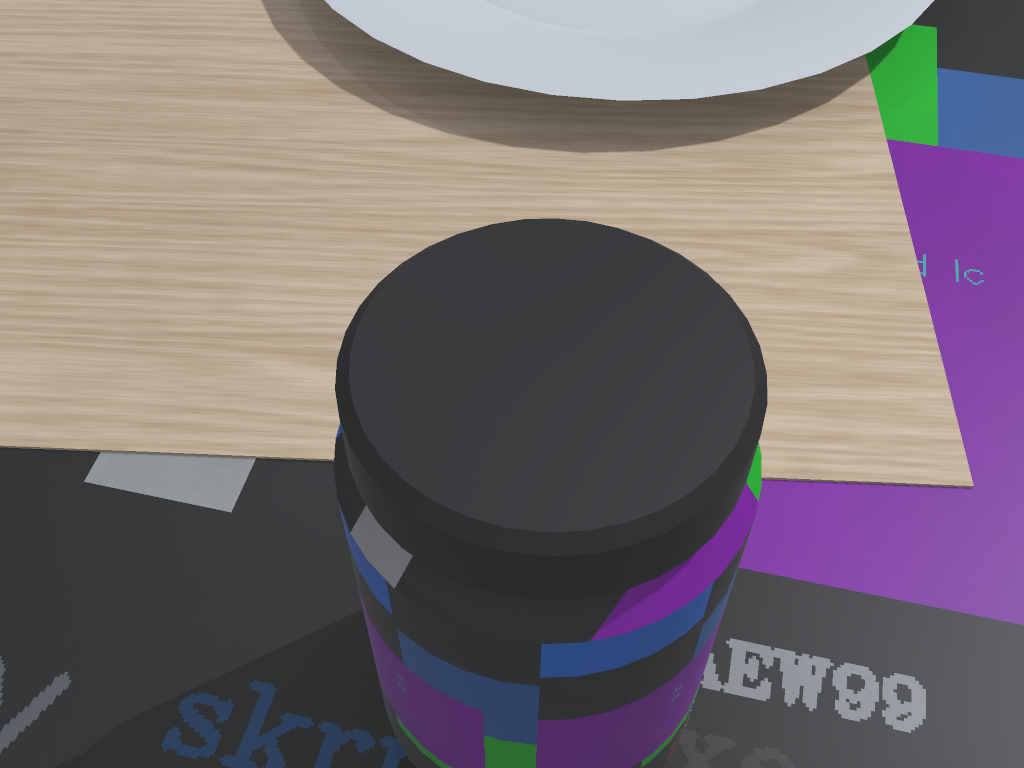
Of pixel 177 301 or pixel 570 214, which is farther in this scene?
pixel 570 214

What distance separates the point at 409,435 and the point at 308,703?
0.344ft

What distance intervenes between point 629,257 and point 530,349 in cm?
2.2

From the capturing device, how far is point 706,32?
34.7 cm

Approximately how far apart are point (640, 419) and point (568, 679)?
3.8 cm

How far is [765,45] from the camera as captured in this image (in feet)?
1.10

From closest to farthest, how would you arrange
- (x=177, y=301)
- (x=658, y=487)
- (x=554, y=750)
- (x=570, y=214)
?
(x=658, y=487)
(x=554, y=750)
(x=177, y=301)
(x=570, y=214)

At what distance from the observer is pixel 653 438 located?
13.4 cm

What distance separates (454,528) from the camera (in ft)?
0.42

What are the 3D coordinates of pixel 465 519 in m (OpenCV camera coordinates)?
(-0.005, 0.016, 0.128)

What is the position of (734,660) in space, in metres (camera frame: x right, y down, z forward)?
(0.045, 0.056, 0.224)

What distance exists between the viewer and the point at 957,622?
22.9 centimetres

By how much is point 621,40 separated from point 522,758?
241 mm

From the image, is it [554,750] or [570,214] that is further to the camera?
[570,214]

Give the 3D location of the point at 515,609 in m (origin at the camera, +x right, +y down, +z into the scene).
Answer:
(0.000, 0.029, 0.139)

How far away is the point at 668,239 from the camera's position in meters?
0.30

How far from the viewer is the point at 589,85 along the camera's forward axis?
0.32m

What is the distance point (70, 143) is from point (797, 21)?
0.23m

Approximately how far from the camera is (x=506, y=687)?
0.496 feet

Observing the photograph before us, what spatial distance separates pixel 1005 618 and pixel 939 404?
0.06 metres

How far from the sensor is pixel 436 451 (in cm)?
13.3

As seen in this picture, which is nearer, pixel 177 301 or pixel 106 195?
pixel 177 301

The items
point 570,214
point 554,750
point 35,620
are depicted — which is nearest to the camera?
point 554,750
